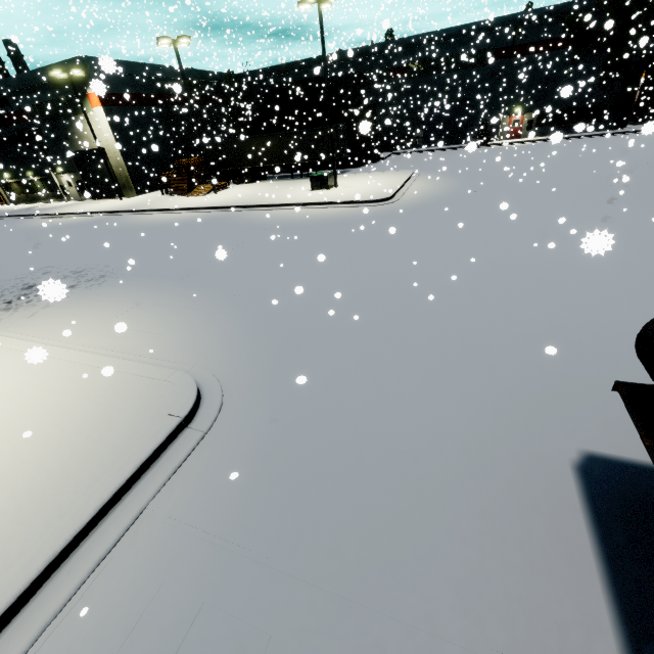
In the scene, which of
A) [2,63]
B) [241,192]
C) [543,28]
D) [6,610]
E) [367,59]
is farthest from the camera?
[2,63]

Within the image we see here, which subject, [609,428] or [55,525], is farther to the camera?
[609,428]

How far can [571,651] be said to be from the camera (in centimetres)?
288

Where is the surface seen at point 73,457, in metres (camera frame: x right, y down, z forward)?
(-3.94, 2.02, 5.07)

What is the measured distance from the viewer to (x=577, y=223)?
12188mm

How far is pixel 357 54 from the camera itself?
37906 mm

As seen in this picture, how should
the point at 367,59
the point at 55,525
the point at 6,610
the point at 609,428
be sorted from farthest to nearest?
1. the point at 367,59
2. the point at 609,428
3. the point at 55,525
4. the point at 6,610

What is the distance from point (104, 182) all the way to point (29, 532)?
3926 cm

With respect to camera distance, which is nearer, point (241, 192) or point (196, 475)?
point (196, 475)

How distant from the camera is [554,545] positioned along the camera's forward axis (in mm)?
3580

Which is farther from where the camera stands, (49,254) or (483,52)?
(483,52)

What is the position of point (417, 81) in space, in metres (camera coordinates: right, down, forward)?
(10.35, -28.11, 37.41)

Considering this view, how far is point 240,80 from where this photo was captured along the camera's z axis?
1726 inches

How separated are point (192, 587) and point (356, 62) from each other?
49.0 meters

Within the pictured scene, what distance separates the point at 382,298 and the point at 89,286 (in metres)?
11.1

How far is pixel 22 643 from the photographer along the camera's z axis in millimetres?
3320

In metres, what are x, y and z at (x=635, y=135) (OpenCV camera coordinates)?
(28.74, -17.87, 30.50)

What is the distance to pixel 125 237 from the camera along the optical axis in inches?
738

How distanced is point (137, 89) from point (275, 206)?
2402 centimetres

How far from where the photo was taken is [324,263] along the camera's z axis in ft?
38.3

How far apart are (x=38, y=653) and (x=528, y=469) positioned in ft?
19.2

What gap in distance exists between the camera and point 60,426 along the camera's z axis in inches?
224

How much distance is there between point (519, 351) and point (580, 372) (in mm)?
1009
